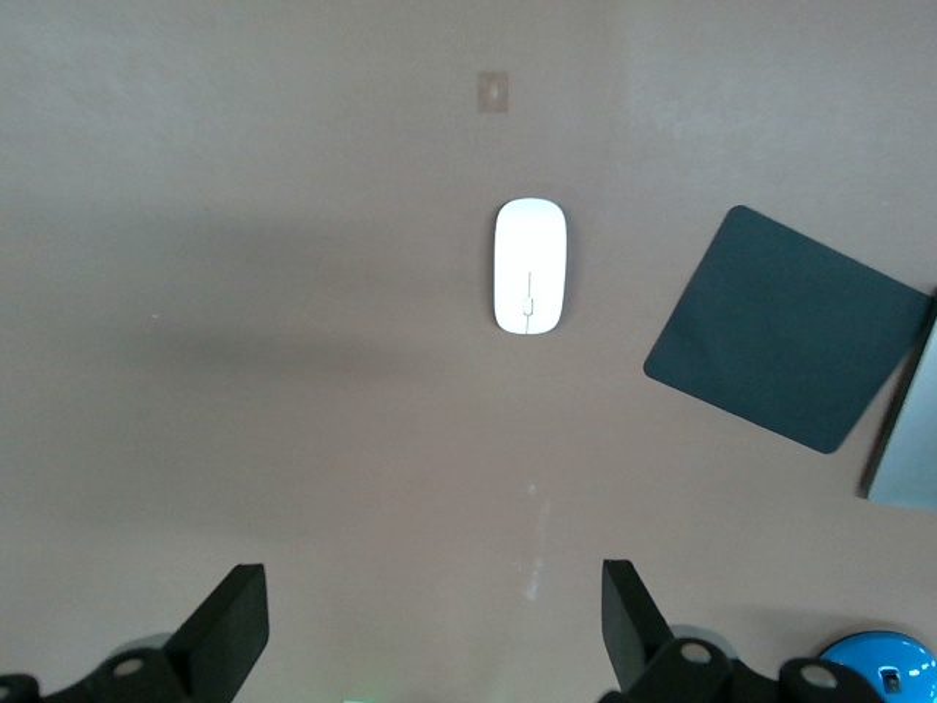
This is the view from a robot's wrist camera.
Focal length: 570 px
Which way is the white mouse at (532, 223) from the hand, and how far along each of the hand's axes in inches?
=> 2.2 in to the right; 5.7 in up; 11.9 in forward
